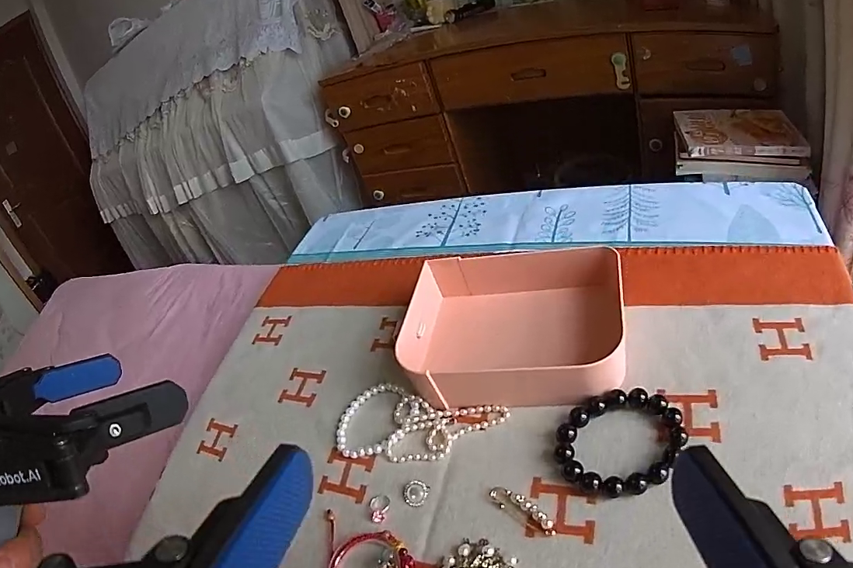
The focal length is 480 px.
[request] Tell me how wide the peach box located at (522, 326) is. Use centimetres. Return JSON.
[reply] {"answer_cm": 18.6}
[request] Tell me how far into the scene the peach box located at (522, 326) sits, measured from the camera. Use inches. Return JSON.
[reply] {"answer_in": 16.4}
